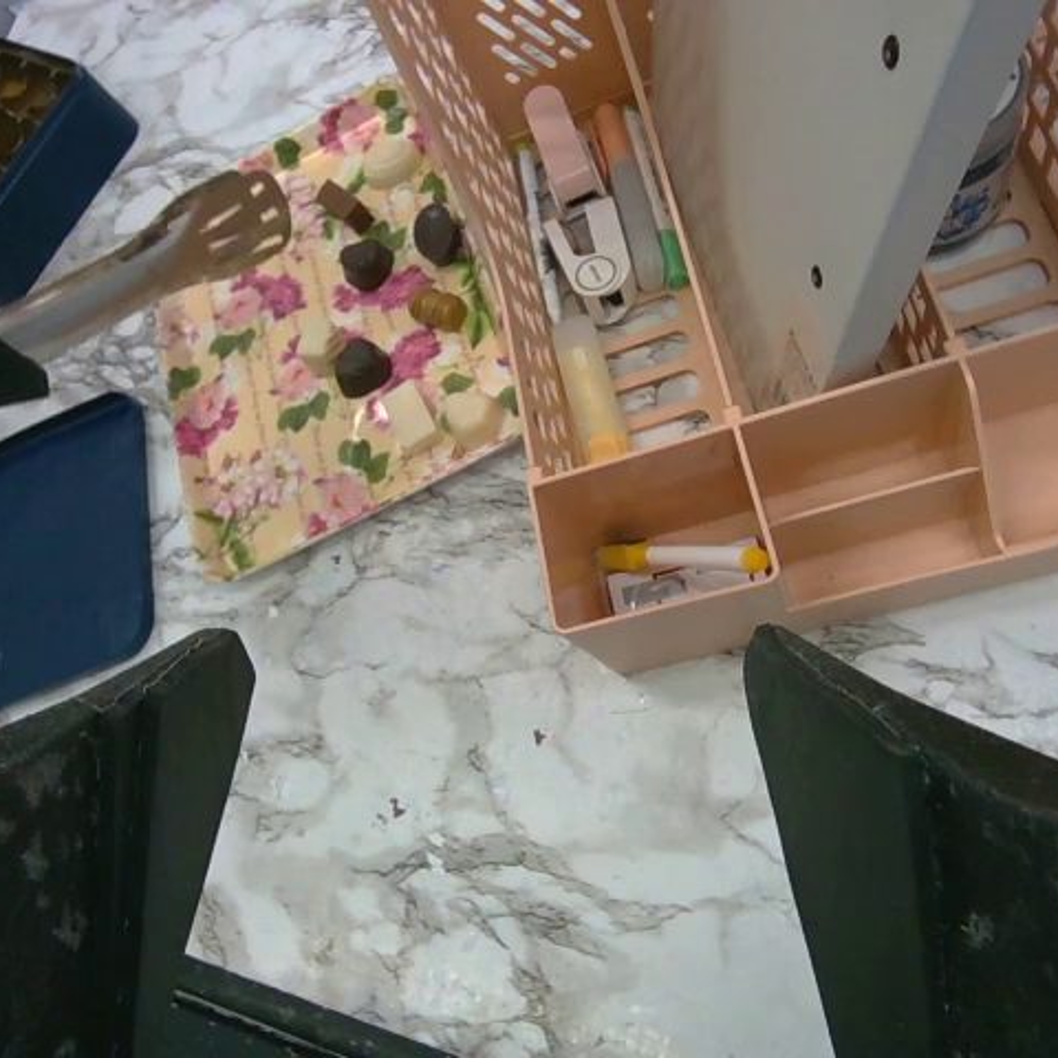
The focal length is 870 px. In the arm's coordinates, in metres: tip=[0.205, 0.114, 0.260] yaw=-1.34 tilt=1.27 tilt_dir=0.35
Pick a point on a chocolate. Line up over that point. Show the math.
Chocolate: at (360, 369)
Going straight down, the gripper lands at: (719, 785)
Gap right in the picture: about -0.173 m
Gap up in the picture: about 0.230 m
Picture right, in the arm's axes = (cos(yaw), sin(yaw)) = (cos(-1.34), sin(-1.34)) = (0.229, -0.973)
Picture up, in the arm's axes = (-sin(yaw), cos(yaw)) = (0.973, 0.229)
Move = gap right * picture right + gap up * picture up = -0.173 * (0.229, -0.973) + 0.230 * (0.973, 0.229) = (0.184, 0.221) m
Target = tip + move = (0.205, 0.114) + (0.184, 0.221) = (0.389, 0.335) m
Length of the move = sqrt(0.184^2 + 0.221^2) = 0.288 m
Lined up already (within 0.02 m)? 0.288 >= 0.02, so no
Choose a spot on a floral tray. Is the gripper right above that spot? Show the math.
Floral tray: at (287, 461)
Going straight down, the gripper lands at: (719, 785)
Gap right in the picture: about -0.229 m
Gap up in the picture: about 0.189 m
Picture right, in the arm's axes = (cos(yaw), sin(yaw)) = (cos(-1.34), sin(-1.34)) = (0.229, -0.973)
Picture up, in the arm's axes = (-sin(yaw), cos(yaw)) = (0.973, 0.229)
Move = gap right * picture right + gap up * picture up = -0.229 * (0.229, -0.973) + 0.189 * (0.973, 0.229) = (0.131, 0.266) m
Target = tip + move = (0.205, 0.114) + (0.131, 0.266) = (0.336, 0.380) m
Length of the move = sqrt(0.131^2 + 0.266^2) = 0.297 m
Lined up (within 0.02 m)? 0.297 >= 0.02, so no
